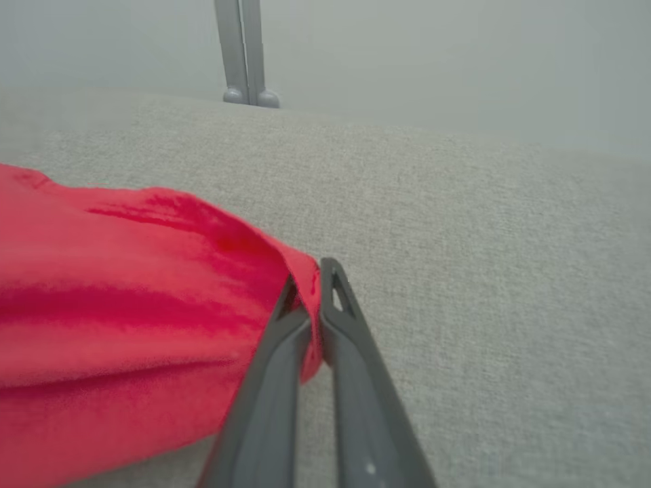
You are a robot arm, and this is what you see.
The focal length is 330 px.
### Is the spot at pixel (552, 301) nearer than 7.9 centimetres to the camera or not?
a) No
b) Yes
a

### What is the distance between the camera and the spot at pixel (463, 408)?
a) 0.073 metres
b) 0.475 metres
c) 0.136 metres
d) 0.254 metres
c

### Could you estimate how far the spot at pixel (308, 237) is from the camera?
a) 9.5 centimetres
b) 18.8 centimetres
b

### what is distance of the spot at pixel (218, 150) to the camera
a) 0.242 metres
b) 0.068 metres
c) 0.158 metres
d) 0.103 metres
a

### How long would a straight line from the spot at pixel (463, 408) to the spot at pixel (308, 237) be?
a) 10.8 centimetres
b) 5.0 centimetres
a

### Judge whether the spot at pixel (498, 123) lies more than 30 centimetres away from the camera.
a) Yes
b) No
a

